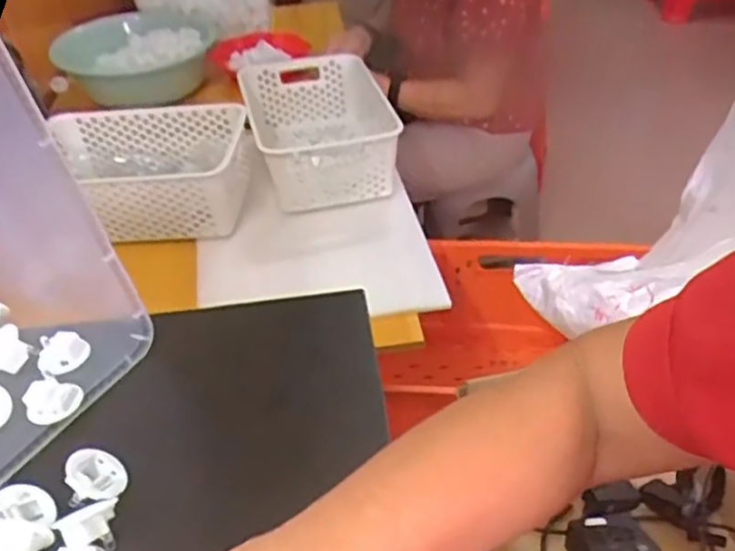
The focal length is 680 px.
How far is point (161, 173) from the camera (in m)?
0.958
